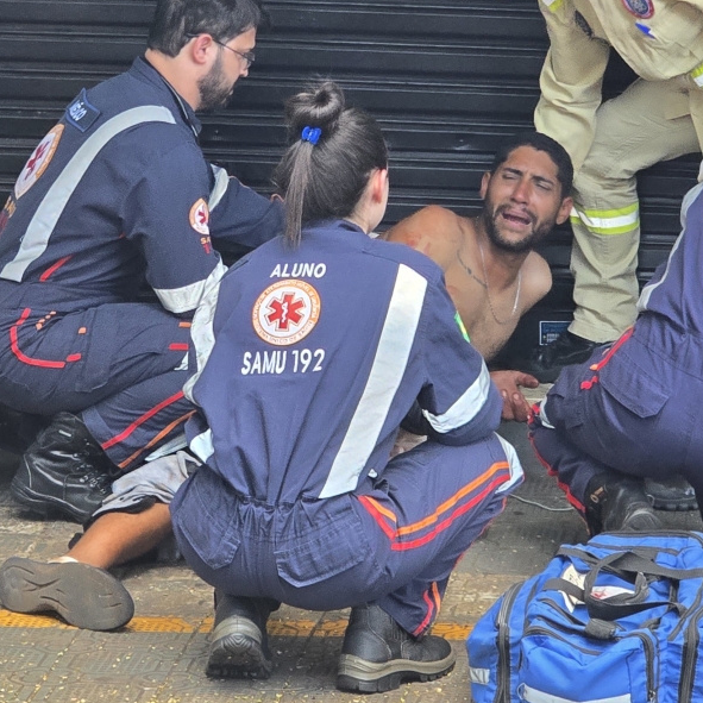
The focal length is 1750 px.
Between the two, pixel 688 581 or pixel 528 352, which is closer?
pixel 688 581

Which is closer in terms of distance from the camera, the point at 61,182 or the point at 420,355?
the point at 420,355

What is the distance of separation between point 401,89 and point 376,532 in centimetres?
254

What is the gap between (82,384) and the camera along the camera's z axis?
17.7 feet

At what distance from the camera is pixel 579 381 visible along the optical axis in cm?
508

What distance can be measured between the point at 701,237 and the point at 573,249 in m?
1.48

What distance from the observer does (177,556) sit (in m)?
5.22

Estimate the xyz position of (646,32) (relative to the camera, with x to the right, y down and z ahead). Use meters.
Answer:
(0.98, -1.06, 5.83)

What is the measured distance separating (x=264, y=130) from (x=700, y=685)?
301 centimetres

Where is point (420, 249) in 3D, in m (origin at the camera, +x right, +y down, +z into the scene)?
(0.24, -0.36, 6.09)

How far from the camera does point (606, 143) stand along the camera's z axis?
6168mm

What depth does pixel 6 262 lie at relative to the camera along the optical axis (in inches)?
216

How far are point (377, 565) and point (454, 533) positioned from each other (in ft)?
0.96

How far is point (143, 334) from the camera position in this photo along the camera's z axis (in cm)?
538

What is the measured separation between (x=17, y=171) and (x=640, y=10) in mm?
2267

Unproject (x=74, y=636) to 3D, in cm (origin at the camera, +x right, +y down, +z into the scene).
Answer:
(-72, 74, 457)

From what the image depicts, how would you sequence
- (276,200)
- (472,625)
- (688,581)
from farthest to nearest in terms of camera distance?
(276,200), (472,625), (688,581)

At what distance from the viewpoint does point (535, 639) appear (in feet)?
12.8

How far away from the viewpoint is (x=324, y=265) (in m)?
4.13

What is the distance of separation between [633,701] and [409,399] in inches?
33.1

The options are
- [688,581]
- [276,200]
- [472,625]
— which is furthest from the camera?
[276,200]

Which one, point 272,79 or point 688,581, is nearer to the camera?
point 688,581

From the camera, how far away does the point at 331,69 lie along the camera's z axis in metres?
6.22
